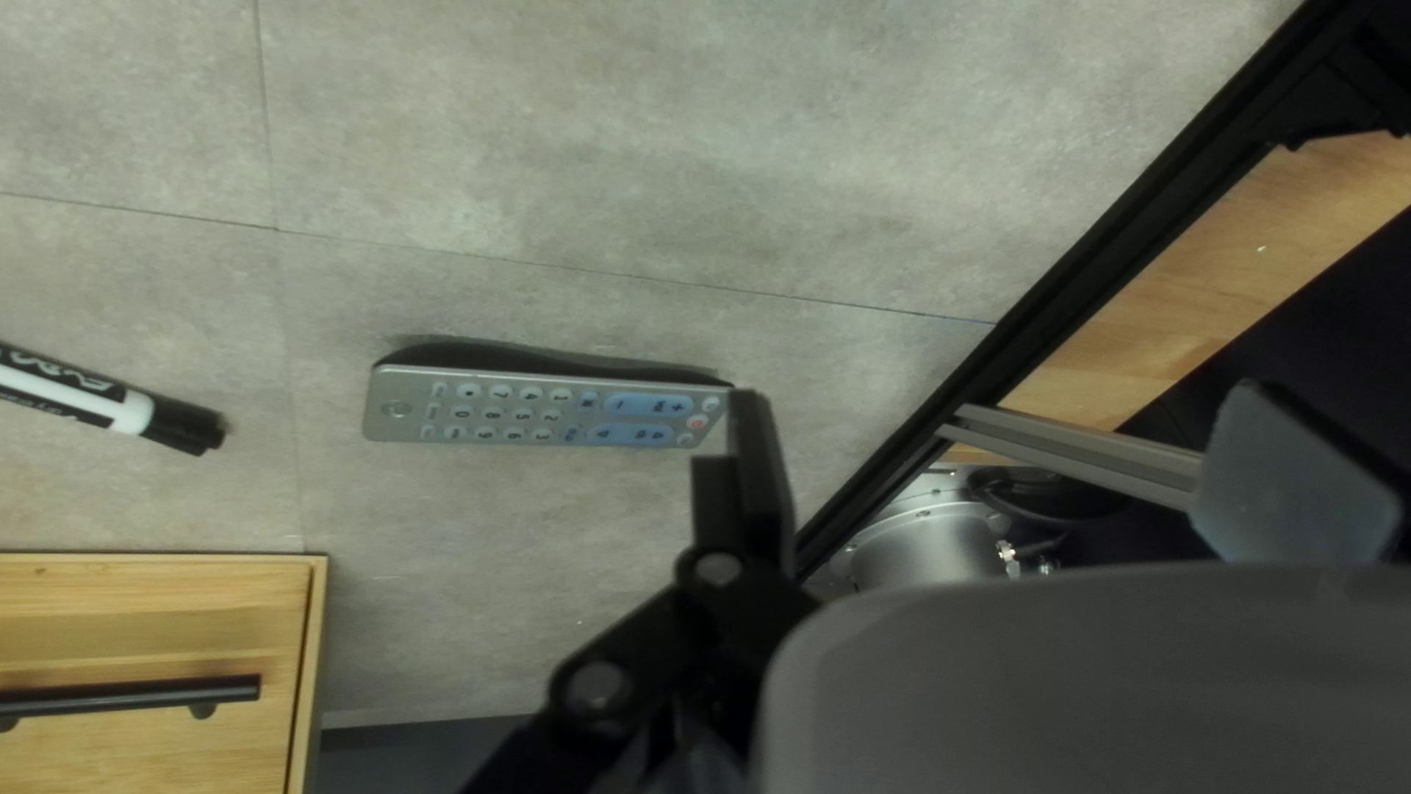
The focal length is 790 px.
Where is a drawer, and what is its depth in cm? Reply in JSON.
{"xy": [115, 618], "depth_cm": 38.9}
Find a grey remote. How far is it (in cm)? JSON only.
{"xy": [531, 401], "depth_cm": 31.8}
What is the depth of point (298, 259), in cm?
27.2
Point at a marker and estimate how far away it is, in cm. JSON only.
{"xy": [51, 387], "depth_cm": 28.4}
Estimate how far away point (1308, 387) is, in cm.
38.7
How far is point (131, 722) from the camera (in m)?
0.36
